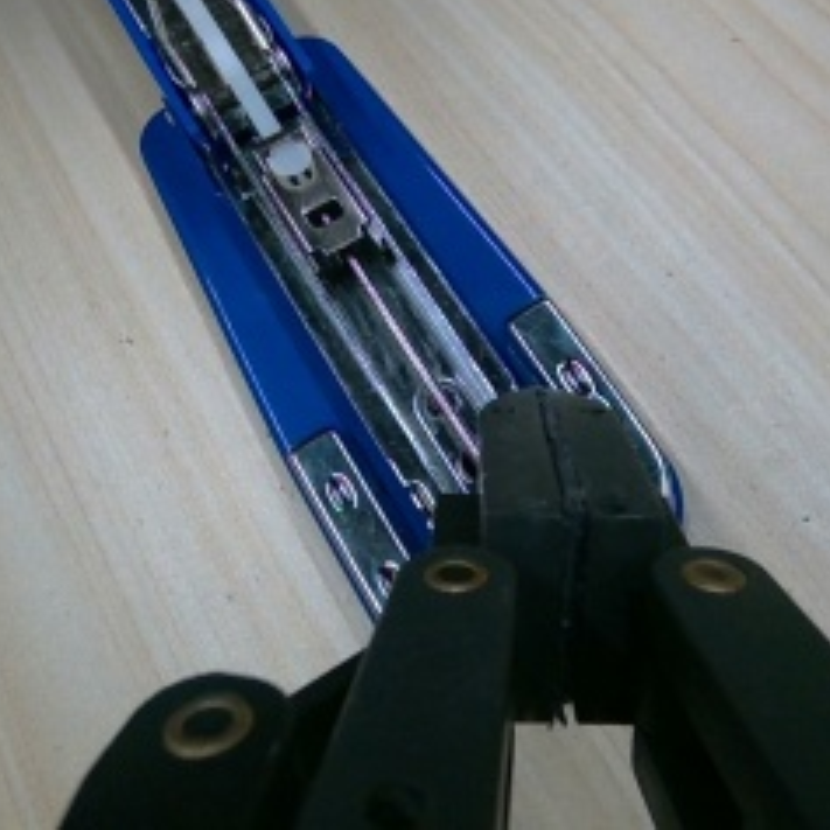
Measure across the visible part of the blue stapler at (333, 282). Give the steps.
Real span ≈ 5.1 cm
Opposite edges: (229, 340), (468, 207)
Span in pixels = √((468 - 229)² + (340 - 207)²) = 274 px
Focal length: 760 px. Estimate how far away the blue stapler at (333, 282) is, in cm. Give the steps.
Depth = focal length · real span / span in pixels = 760 · 5.1 / 274 = 14.1 cm
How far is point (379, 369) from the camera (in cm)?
13.5
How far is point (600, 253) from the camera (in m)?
0.154
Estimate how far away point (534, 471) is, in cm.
7.3
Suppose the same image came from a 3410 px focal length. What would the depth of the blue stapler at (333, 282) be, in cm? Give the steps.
Depth = focal length · real span / span in pixels = 3410 · 5.1 / 274 = 63.5 cm
